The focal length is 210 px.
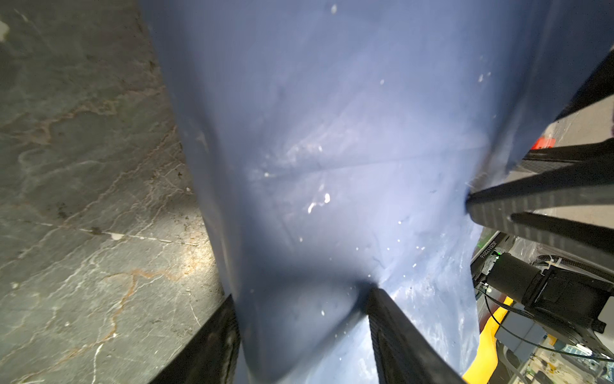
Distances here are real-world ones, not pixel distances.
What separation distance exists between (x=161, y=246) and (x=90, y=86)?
0.238ft

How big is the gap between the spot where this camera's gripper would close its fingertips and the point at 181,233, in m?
0.07

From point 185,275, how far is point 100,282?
0.04 m

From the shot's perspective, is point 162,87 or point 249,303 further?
point 162,87

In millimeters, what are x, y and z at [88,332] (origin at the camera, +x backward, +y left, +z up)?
(-108, 110, -70)

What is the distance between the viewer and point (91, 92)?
83 millimetres

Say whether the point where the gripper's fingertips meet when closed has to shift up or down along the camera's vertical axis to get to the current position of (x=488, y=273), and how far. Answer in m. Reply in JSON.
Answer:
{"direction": "down", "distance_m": 0.095}

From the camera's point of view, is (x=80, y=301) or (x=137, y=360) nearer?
(x=80, y=301)

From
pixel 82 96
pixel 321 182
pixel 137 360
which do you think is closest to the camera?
pixel 321 182

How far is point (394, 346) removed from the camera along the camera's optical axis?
68 mm

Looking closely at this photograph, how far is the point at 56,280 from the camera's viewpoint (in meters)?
0.10

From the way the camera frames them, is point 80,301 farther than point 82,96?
Yes

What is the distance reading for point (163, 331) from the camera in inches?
5.02

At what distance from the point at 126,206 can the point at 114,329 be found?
0.07 metres

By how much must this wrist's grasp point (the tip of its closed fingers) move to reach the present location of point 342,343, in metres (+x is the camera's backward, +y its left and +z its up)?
(0.000, -0.016, -0.016)

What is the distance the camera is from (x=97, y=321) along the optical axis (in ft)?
0.36

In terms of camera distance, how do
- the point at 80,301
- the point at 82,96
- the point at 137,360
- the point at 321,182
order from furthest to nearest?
1. the point at 137,360
2. the point at 80,301
3. the point at 82,96
4. the point at 321,182

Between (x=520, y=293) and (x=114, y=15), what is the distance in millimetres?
526

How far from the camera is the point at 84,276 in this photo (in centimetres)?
10.0

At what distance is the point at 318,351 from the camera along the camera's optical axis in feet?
0.30

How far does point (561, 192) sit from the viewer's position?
0.212 ft

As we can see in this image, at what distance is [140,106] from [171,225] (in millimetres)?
55

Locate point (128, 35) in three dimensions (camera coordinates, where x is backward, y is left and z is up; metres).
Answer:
(-0.083, 0.069, 0.054)

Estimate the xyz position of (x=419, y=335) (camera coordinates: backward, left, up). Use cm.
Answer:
(-6.6, -3.5, -4.4)

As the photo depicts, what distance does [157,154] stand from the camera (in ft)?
0.33

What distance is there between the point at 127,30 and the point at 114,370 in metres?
0.16

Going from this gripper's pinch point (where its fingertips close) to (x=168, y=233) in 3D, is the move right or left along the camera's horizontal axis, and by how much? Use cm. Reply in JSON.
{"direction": "left", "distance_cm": 7.2}
